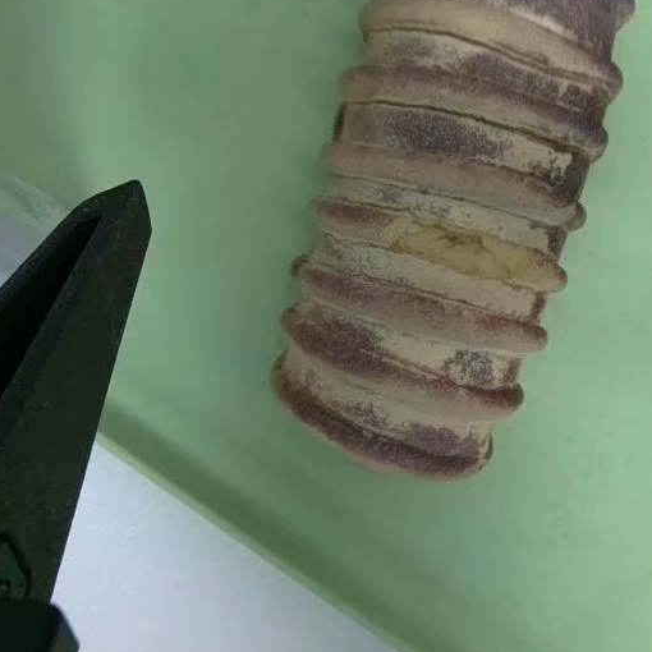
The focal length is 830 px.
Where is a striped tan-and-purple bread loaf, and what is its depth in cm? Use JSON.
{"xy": [465, 146], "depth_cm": 19.5}
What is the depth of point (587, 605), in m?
0.230
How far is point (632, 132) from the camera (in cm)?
23.5
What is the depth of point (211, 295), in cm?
23.0
